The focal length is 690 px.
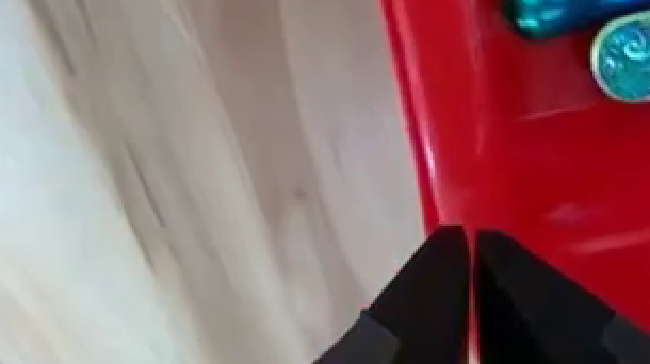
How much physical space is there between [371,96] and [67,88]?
0.245 feet

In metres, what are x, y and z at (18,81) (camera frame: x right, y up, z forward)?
(-0.074, 0.025, 0.177)

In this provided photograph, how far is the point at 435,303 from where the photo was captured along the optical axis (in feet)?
0.25

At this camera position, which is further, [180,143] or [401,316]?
[180,143]

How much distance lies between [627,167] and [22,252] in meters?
0.16

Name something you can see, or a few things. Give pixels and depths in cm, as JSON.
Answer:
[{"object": "red bin", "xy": [625, 239], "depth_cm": 16.6}]

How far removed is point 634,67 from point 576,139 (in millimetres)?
22

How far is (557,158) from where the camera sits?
16.3cm

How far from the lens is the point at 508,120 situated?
16.2 cm

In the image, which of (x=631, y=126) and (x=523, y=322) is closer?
(x=523, y=322)

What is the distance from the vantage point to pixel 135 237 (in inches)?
7.69

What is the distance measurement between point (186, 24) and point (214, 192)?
45 millimetres

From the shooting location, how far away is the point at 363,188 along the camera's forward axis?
18.3 cm

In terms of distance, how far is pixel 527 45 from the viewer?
15.5cm

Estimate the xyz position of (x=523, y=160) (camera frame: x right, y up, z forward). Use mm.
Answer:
(49, 5, 164)

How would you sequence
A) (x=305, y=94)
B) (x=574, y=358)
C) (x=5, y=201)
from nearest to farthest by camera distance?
(x=574, y=358) → (x=305, y=94) → (x=5, y=201)

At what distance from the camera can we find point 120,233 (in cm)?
19.5

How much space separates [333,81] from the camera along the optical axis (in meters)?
0.17
